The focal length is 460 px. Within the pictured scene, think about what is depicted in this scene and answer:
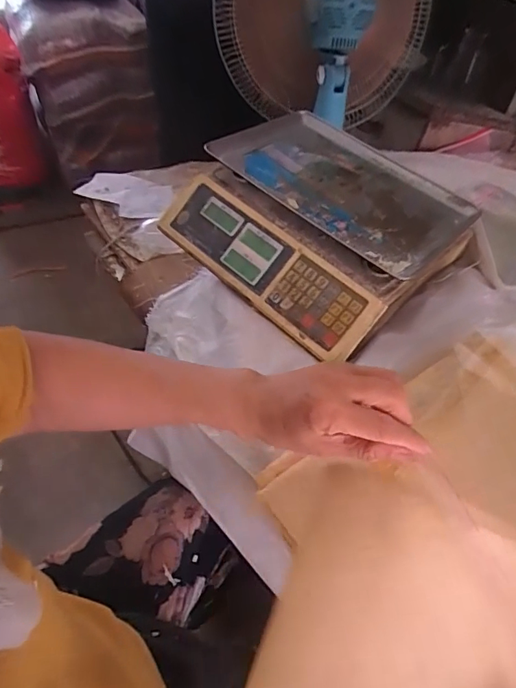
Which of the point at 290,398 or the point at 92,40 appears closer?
the point at 290,398

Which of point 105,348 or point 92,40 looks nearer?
point 105,348

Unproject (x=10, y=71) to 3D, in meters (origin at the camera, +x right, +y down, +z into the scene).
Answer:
(-0.772, -0.850, 1.441)

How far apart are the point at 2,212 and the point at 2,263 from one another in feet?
0.85

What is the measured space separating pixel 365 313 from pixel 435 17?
1.06 meters

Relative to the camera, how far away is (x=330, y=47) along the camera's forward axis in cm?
81.2

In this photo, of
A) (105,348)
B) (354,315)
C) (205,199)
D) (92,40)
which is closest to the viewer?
(105,348)

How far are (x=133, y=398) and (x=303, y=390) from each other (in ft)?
0.46

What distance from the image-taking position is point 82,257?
4.891 ft

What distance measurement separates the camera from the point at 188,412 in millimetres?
347

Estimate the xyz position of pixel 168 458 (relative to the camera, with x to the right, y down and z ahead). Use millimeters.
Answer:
(-113, 145, 582)

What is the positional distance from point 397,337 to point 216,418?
1.054 ft

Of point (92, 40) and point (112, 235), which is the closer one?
point (112, 235)

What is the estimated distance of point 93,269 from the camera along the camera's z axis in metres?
1.48

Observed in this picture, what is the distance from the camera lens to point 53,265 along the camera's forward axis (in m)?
1.51

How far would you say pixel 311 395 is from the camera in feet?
0.99

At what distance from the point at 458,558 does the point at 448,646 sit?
0.166 feet

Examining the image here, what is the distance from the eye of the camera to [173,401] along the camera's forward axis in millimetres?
352

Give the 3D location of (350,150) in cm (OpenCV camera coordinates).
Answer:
(14.3, -29.9, 71.4)

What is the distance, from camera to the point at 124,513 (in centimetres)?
57.9

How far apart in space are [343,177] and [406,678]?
58.8 centimetres

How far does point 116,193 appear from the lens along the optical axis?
97.9cm

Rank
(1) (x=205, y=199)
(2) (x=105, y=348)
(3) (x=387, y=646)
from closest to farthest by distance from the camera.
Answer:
1. (3) (x=387, y=646)
2. (2) (x=105, y=348)
3. (1) (x=205, y=199)
